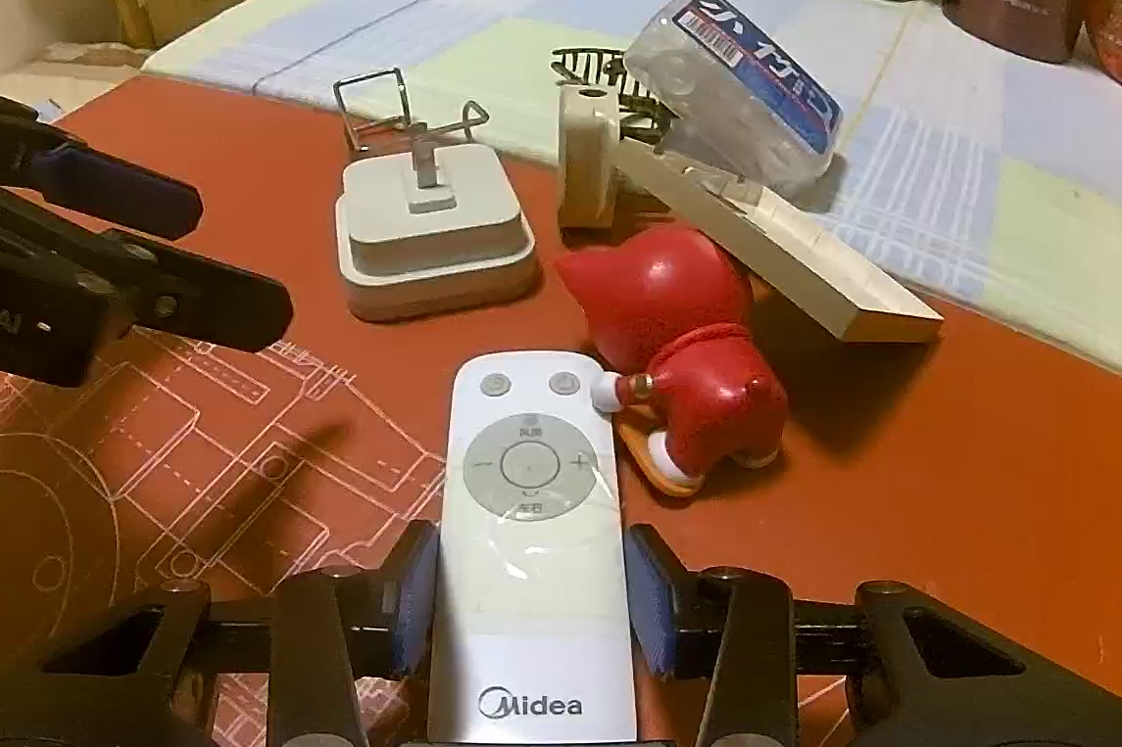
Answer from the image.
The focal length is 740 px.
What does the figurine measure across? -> About 0.041 metres, judging by the image.
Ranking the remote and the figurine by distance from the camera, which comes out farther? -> The figurine is the more distant one.
